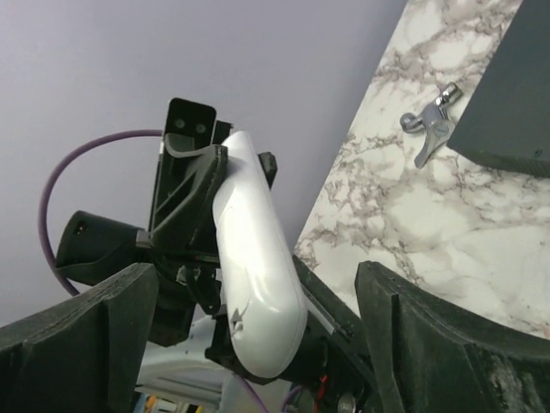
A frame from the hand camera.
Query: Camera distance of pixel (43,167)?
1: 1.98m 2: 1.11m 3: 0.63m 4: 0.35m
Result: 3
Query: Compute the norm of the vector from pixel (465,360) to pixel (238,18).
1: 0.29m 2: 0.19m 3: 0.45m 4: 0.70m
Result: 4
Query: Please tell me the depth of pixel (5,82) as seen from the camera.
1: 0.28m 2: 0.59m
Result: 2
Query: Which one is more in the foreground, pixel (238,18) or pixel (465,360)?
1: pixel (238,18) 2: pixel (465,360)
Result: 2
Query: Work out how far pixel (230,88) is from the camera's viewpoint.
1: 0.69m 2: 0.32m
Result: 1
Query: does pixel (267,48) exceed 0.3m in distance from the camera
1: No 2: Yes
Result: 2
